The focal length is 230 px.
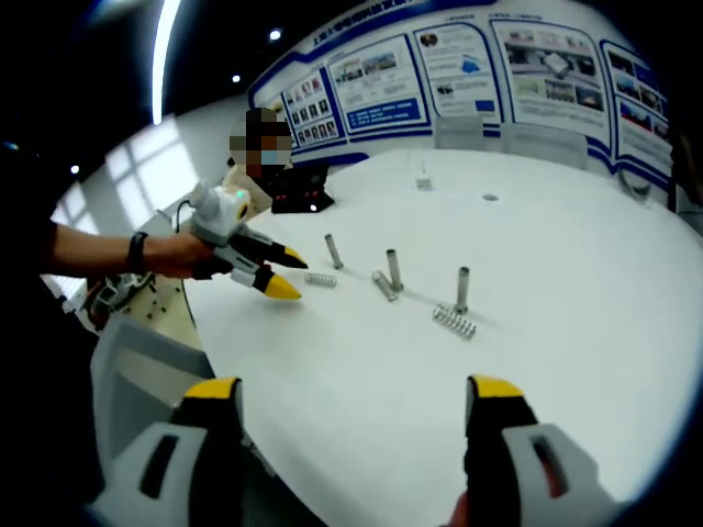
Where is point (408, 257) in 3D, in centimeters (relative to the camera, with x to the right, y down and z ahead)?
(8.1, -2.2, 34.6)

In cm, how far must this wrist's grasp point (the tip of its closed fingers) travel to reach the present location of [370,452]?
9.0

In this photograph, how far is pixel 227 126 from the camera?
3.289 m

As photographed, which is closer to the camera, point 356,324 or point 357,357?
point 357,357

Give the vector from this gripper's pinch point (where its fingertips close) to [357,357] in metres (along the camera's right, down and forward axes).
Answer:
(-0.001, 0.027, 0.105)

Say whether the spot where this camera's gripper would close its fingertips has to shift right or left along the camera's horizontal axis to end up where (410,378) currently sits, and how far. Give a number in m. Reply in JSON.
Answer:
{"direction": "right", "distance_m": 0.048}

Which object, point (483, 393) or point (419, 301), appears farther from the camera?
point (419, 301)

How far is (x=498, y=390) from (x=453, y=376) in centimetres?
10.8

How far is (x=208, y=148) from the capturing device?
317.6cm

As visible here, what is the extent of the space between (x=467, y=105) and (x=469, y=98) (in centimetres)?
8.4

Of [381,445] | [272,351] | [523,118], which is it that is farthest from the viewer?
[523,118]

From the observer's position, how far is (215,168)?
3.414 metres

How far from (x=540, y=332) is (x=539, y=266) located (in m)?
0.119

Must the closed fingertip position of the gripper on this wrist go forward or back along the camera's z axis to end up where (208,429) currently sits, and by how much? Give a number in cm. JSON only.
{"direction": "back", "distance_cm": 6.8}

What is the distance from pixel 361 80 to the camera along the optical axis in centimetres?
193.7

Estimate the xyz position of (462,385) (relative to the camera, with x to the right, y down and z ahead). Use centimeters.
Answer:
(9.7, 10.3, 17.4)

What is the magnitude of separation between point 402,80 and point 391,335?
8.190 feet

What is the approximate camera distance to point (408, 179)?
0.651 meters

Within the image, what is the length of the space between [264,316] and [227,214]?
0.157m

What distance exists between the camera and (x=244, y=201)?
0.260m

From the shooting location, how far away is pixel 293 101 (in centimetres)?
273.3

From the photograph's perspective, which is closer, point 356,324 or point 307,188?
point 356,324

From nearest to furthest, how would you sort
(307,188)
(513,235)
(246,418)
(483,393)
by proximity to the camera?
1. (483,393)
2. (246,418)
3. (513,235)
4. (307,188)

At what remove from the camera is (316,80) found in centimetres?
225.2

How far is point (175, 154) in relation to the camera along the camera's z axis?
8.993 ft

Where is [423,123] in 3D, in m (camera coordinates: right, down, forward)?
(0.692, -1.508, 1.916)

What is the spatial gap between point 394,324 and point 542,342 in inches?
6.68
